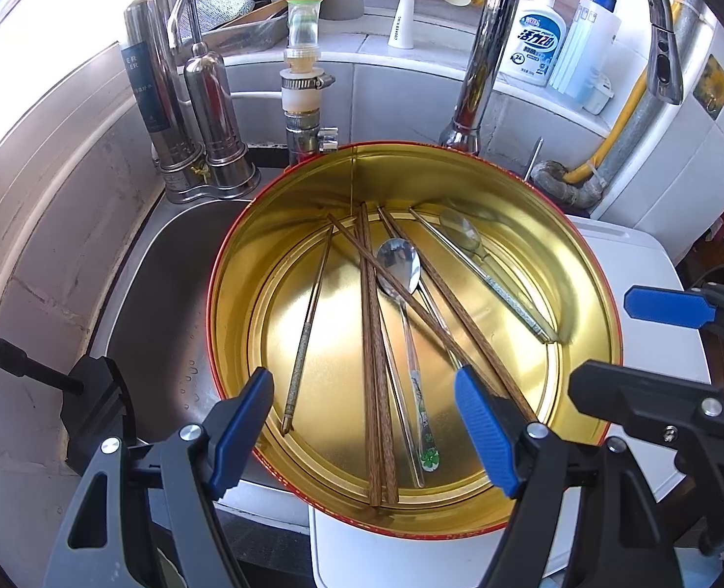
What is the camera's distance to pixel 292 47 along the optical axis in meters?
0.138

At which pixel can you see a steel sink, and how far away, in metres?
(160,293), 0.284 metres

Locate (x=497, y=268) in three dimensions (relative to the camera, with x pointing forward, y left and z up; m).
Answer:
(0.263, -0.128, 0.024)

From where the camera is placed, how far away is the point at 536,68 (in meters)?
0.286

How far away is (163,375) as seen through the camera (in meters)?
0.245

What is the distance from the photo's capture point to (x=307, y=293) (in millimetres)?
243

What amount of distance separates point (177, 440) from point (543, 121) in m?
0.484

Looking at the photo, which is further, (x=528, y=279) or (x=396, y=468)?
(x=528, y=279)

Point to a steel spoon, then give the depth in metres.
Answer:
(400, 268), 0.240 metres

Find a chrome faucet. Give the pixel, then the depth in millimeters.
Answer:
[484,58], 180 millimeters

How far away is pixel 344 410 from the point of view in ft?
0.653

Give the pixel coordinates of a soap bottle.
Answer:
(535, 38)

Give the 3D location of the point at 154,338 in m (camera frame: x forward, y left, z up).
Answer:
(0.260, 0.219, -0.047)

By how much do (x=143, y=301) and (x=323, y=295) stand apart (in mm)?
220

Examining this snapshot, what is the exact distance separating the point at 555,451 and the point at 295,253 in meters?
0.243

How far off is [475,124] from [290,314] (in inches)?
9.66

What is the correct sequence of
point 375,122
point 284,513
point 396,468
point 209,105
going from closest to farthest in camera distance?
1. point 396,468
2. point 284,513
3. point 209,105
4. point 375,122

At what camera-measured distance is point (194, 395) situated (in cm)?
24.5

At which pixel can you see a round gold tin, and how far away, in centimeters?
[229,288], 17.8 centimeters

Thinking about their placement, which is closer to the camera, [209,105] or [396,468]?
[396,468]

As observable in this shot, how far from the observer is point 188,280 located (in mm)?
297

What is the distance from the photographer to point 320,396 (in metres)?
0.203
